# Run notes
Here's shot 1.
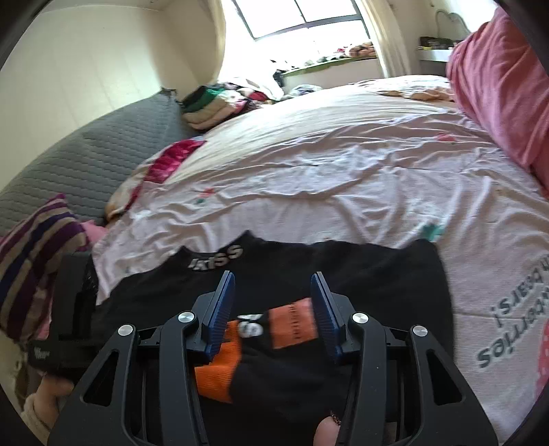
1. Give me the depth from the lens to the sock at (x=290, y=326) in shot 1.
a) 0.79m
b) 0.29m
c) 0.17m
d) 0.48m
c
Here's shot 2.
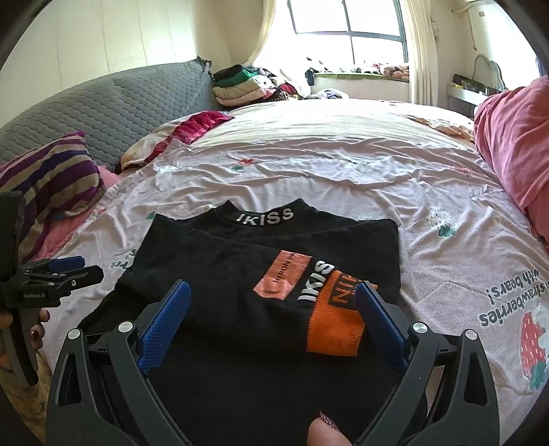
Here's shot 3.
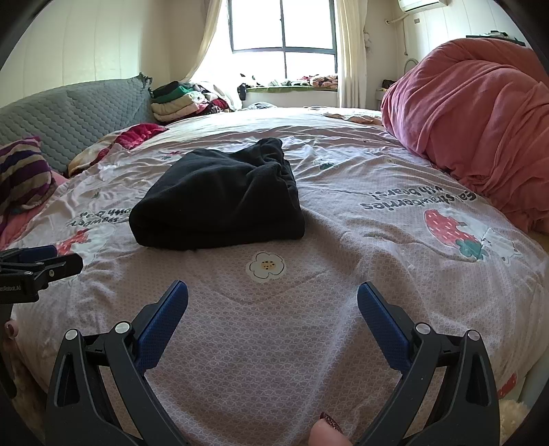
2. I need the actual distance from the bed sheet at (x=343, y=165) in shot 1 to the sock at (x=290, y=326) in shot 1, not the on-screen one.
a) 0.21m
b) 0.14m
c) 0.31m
c
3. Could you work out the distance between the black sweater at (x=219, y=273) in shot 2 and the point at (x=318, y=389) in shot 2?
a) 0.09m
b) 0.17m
b
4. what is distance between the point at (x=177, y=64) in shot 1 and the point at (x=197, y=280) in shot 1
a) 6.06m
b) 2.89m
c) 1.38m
b
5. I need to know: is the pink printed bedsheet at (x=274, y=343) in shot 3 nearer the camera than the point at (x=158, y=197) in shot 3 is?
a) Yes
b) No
a
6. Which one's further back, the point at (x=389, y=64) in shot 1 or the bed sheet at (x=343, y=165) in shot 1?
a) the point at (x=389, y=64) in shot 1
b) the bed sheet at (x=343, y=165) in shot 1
a
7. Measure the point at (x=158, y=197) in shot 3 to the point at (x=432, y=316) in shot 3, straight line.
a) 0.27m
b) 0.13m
a
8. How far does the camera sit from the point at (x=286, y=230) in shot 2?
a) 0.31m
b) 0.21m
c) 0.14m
a
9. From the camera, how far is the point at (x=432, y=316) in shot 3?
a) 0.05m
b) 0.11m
b
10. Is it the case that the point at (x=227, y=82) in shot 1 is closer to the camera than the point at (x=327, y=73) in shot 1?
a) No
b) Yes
b
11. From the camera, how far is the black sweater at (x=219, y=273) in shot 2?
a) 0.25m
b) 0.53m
a
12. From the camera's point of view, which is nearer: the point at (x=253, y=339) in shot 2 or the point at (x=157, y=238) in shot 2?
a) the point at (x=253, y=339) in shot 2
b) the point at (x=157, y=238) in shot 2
a
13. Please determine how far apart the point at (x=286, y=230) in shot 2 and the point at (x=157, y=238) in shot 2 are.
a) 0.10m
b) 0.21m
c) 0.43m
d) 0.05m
b
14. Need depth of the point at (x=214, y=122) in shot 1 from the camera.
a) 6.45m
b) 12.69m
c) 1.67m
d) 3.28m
c
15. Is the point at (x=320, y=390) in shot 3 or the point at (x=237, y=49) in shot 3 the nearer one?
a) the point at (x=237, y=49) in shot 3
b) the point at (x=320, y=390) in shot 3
b
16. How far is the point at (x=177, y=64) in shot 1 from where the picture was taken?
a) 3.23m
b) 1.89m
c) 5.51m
b
